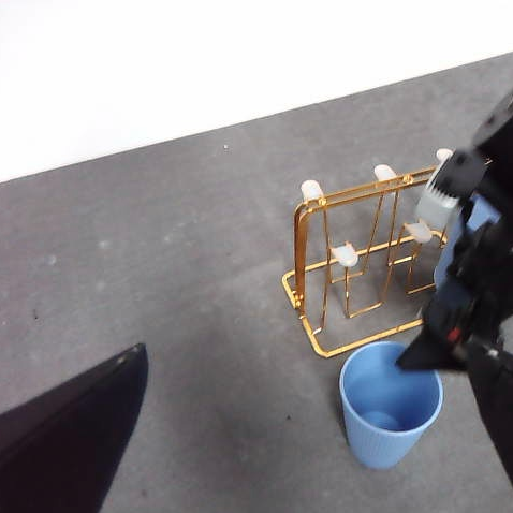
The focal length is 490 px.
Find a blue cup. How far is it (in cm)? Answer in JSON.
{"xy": [391, 405], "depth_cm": 47.7}
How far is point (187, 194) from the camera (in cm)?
72.4
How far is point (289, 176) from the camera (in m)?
0.753
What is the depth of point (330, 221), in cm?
68.8
